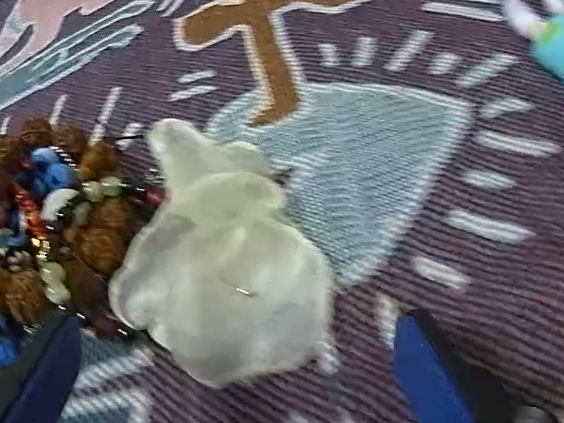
> I'd like to know the width of the pale pouch at (228, 278). (in inches) Number only.
2.7
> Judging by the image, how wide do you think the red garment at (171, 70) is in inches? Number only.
No red garment in this image
